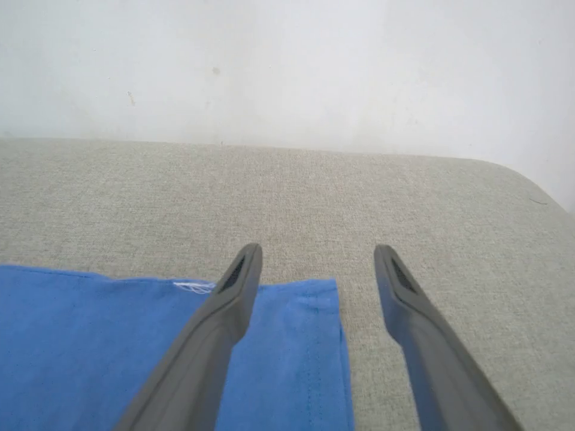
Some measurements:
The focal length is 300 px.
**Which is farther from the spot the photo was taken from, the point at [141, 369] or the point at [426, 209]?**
Between the point at [141, 369] and the point at [426, 209], the greater distance from the camera belongs to the point at [426, 209].

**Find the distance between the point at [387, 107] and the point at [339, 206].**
Measured in 3D, the distance from the point at [387, 107] to the point at [339, 206] is 27.4 centimetres.

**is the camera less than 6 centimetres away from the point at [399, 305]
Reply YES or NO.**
NO

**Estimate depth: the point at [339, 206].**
Along the camera's viewing axis, the point at [339, 206] is 26.7 centimetres out.

